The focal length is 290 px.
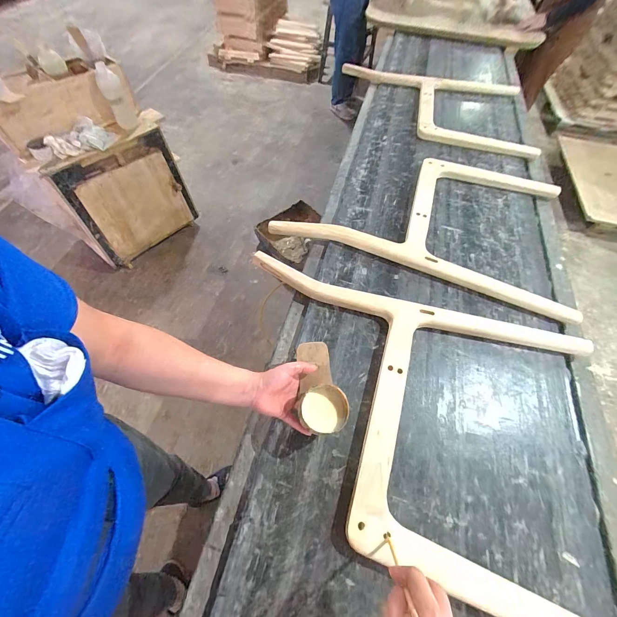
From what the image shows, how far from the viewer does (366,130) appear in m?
1.103

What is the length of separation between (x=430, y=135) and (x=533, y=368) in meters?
0.913

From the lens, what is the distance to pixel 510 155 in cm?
105.0

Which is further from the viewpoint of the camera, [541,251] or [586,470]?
[541,251]

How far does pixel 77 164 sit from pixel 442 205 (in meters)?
1.310

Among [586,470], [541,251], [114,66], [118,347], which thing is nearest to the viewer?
[118,347]

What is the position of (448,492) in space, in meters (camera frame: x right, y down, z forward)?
(0.243, 0.319, 0.501)

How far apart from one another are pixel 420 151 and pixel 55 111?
51.47 inches

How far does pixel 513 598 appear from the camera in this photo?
419 mm

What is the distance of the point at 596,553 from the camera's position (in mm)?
470

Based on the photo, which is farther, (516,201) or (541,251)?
(516,201)

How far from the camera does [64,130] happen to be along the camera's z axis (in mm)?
1052

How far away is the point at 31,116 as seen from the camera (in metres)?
0.988

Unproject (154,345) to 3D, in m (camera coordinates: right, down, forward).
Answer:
(-0.209, 0.050, 0.394)

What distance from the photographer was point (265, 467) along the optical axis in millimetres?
512

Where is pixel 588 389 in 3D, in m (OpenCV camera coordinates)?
(0.600, 0.173, 0.621)

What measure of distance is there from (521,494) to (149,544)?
1.137 m

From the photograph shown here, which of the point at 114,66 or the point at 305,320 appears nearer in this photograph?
the point at 305,320

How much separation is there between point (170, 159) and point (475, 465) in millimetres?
1559

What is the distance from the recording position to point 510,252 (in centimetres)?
81.0

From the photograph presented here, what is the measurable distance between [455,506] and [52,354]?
1.968 feet

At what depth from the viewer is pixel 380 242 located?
779mm

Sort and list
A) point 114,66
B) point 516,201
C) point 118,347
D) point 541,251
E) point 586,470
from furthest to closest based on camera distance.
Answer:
point 114,66, point 516,201, point 541,251, point 586,470, point 118,347
